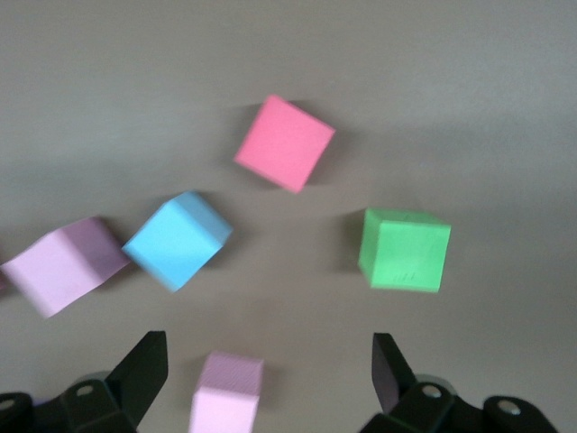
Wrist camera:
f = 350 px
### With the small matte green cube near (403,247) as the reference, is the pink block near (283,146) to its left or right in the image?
Left

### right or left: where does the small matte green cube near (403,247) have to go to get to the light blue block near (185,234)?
Left

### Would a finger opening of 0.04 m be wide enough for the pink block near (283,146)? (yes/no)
No

